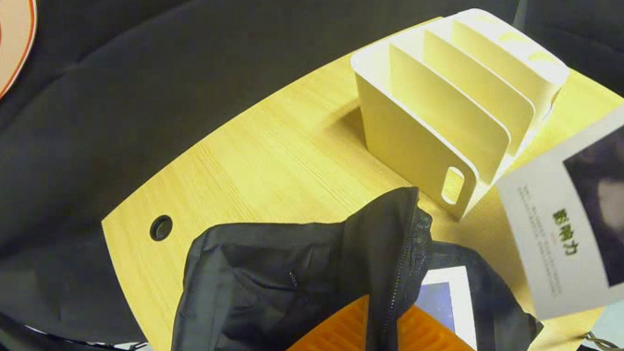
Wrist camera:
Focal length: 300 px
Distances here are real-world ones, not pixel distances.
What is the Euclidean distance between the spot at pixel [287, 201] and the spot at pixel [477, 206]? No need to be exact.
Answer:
My estimate is 30 cm.
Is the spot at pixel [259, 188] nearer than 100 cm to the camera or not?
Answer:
yes
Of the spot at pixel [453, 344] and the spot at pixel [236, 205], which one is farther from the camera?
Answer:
I'd go with the spot at pixel [236, 205].
